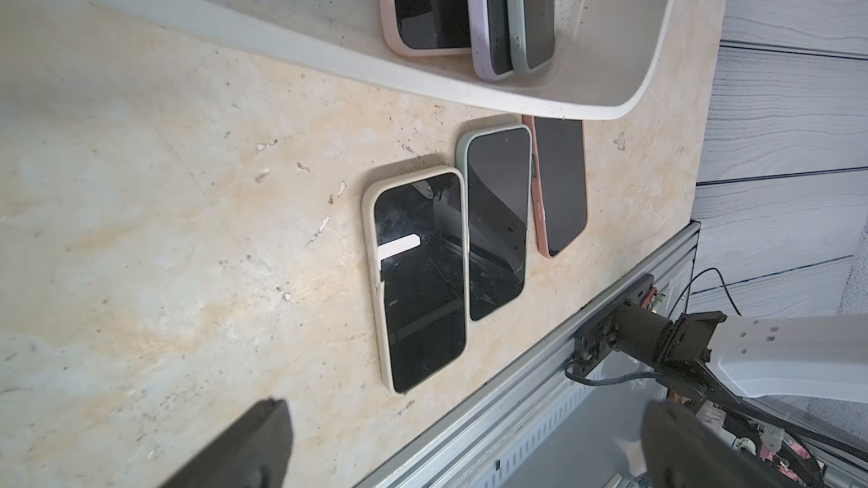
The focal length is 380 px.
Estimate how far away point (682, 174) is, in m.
0.585
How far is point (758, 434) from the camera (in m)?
1.075
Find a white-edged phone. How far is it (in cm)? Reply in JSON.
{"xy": [414, 206], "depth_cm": 24.3}
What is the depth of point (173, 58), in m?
0.156
